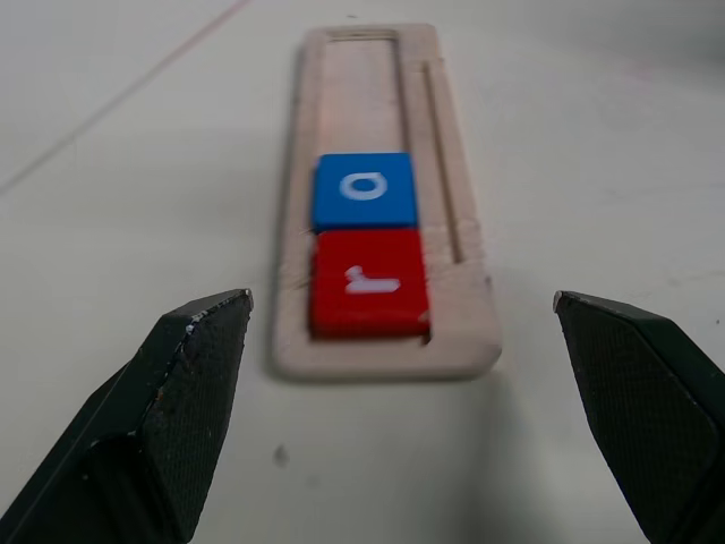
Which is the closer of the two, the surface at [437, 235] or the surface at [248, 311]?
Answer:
the surface at [248, 311]
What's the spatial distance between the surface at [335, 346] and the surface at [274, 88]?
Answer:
4.9in
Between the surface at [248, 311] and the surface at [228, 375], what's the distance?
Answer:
0.7in
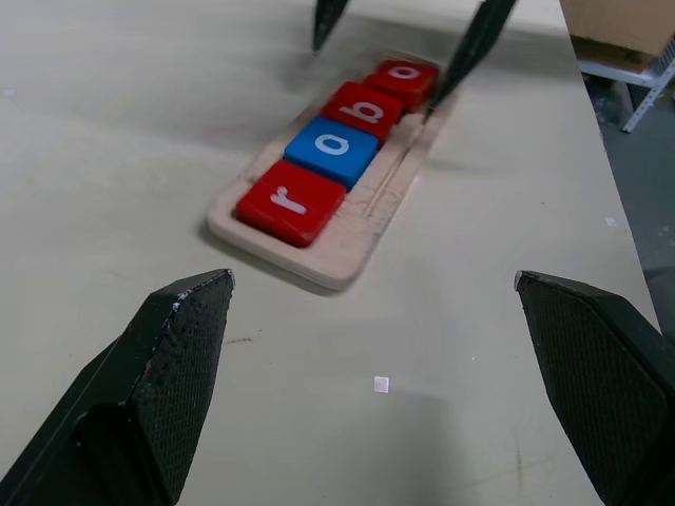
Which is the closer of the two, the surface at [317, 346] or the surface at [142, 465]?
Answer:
the surface at [142, 465]
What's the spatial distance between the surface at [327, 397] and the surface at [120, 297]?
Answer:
3.0in
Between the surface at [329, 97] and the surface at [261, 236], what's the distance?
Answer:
4.1in
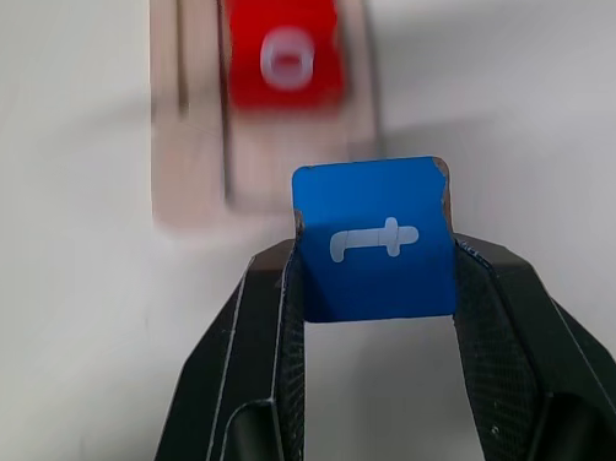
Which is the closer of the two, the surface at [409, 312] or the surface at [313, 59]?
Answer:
the surface at [409, 312]
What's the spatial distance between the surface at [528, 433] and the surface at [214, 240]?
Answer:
4.0in
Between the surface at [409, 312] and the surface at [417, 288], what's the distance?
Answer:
0.2in
